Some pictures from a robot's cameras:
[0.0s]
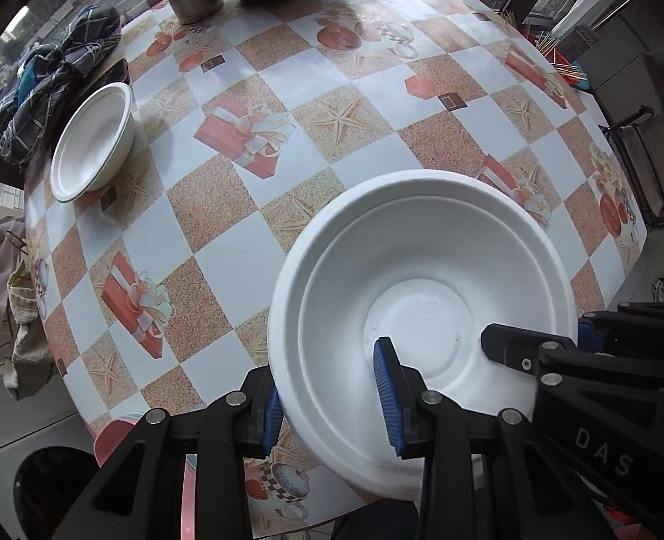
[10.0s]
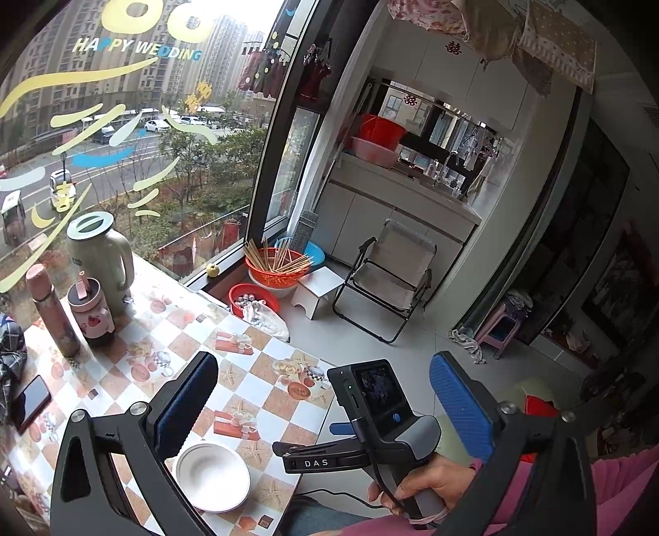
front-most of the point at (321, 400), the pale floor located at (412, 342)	The point at (321, 400).
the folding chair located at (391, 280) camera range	163.5 cm.
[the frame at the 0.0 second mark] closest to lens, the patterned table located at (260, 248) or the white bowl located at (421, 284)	The white bowl.
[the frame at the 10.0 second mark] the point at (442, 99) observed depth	141.4 cm.
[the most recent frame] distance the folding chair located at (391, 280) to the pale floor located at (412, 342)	43.8 cm.
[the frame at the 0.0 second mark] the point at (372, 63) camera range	20.4 cm.
